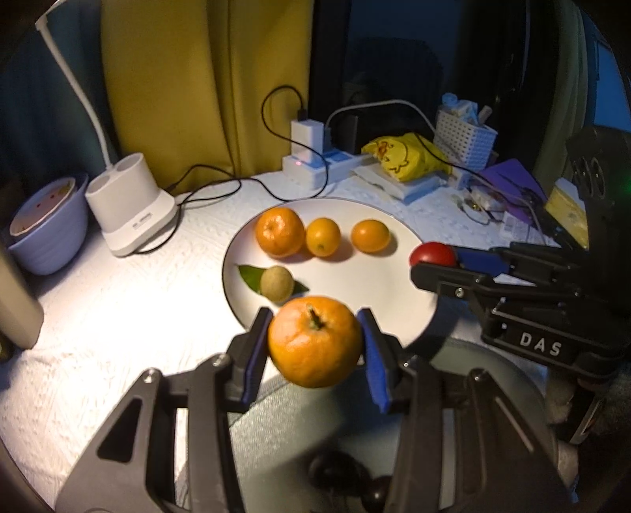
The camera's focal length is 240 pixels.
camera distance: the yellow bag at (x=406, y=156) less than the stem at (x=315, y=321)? No.
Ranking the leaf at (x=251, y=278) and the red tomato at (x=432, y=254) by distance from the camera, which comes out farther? The leaf.
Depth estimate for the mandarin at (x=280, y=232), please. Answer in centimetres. About 19.8 centimetres.
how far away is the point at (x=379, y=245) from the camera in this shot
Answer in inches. About 8.5 inches.
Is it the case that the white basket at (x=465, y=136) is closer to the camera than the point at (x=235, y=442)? No.
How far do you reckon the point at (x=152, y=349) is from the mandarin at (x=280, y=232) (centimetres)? About 14.4 centimetres.
